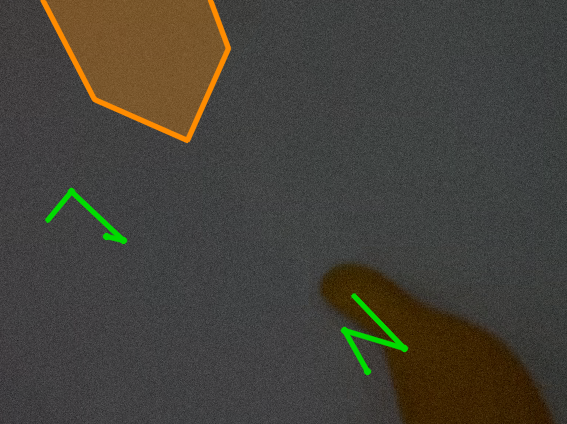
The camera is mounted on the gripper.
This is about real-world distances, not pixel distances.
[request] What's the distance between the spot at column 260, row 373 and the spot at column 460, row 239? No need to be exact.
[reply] Around 8 centimeters, point to point.
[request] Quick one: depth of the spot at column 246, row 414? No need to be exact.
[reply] Somewhere near 28 centimeters.
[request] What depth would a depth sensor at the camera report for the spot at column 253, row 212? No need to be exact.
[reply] Depth: 30 centimeters.
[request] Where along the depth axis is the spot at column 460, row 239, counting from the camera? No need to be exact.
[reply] 28 centimeters from the camera.
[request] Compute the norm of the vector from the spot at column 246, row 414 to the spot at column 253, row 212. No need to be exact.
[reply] Roughly 7 centimeters.
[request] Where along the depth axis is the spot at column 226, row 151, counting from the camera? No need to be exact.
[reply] Roughly 31 centimeters.
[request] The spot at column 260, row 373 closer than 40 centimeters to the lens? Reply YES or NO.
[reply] YES
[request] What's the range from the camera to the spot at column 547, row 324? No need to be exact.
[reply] I'd say 27 centimeters.
